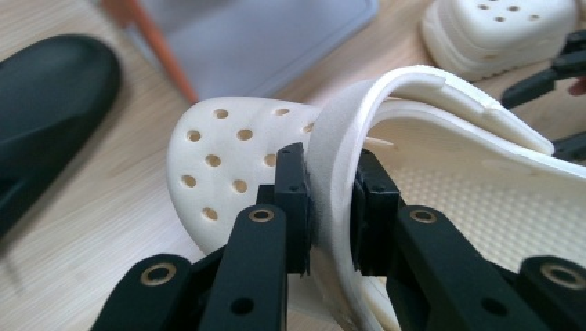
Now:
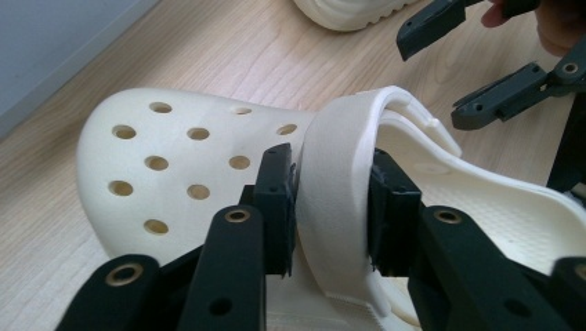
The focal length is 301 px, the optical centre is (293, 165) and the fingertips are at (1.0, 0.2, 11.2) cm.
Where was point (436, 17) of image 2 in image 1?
[532, 86]
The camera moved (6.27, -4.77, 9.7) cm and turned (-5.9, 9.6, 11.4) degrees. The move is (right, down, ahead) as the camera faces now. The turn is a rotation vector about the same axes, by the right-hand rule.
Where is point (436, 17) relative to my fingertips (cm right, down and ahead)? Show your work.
Same point in image 1: (532, 86)
Lens distortion: too large to triangulate
Depth by eye ~ 16.9 cm
Right of the camera = (x - centre x) * depth / focal length = (436 - 293) * 16.9 / 301 = 8.0 cm
Down from the camera = (y - centre y) * depth / focal length = (17 - 165) * 16.9 / 301 = -8.3 cm
Offset = (right, down, depth) - fingertips = (8.0, -8.3, 16.9) - (1.0, 0.2, 11.2) = (7.0, -8.5, 5.7) cm
Between the fingers? no
